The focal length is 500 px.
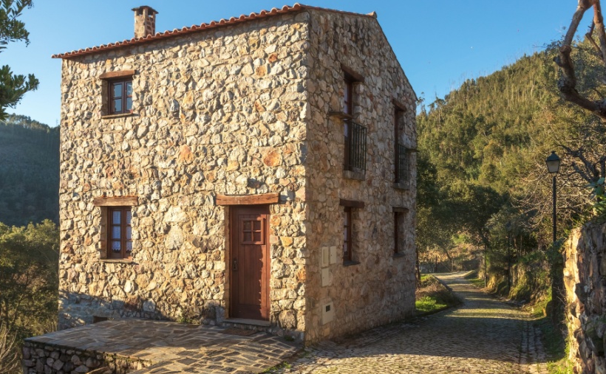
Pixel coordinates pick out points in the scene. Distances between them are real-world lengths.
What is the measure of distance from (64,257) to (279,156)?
17.9 feet

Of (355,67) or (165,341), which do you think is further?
(355,67)

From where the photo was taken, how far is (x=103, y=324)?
8960 millimetres

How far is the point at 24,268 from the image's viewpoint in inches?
922

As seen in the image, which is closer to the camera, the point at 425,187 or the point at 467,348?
the point at 467,348

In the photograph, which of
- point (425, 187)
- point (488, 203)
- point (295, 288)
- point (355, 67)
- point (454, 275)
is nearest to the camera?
point (295, 288)

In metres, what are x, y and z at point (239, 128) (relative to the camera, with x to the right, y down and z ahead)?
(-1.09, -1.01, 8.65)

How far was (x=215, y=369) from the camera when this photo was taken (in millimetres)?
6324

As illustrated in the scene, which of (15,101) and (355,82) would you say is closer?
(15,101)

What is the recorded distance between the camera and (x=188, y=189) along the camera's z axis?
910 centimetres

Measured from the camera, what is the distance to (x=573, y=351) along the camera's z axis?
6.13m

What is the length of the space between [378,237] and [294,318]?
11.1ft

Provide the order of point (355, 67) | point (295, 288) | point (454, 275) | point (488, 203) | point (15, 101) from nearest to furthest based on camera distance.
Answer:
point (15, 101)
point (295, 288)
point (355, 67)
point (488, 203)
point (454, 275)

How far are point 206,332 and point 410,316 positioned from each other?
19.8 feet

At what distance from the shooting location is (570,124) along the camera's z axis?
59.4ft

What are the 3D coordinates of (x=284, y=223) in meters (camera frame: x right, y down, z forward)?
(-0.31, 0.60, 8.15)

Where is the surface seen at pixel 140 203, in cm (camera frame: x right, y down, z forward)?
(-310, 32, 959)

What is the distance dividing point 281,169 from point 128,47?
4305 mm

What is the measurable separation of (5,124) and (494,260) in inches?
2418

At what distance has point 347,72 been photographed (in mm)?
9399

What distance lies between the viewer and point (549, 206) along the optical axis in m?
15.2

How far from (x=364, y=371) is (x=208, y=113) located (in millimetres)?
5069

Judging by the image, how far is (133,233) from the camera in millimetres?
9642
